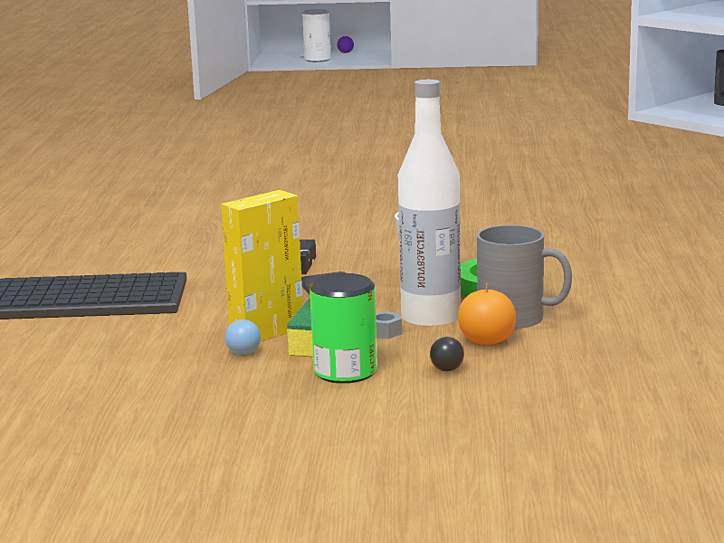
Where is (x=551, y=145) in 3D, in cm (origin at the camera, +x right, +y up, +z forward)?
(35.4, 23.6, 263.6)

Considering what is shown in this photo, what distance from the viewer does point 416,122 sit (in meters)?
1.717

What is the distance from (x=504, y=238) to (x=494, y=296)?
137mm

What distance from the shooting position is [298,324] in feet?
5.492

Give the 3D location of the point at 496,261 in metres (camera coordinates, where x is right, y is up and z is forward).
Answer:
(0.164, 0.012, 1.727)

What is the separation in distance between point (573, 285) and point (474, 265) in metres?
0.135

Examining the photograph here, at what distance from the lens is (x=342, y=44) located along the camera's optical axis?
3559 mm

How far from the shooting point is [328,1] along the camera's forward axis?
11.058 feet

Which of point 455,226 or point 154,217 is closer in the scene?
point 455,226

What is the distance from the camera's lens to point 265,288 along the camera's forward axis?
1.719 meters

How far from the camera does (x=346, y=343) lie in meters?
1.584

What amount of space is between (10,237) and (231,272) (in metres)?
0.612

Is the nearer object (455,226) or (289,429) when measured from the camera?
(289,429)

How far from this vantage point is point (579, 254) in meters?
2.017

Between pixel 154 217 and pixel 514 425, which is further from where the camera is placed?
pixel 154 217

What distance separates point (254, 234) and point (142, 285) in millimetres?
273

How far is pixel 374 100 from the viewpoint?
3.062 m

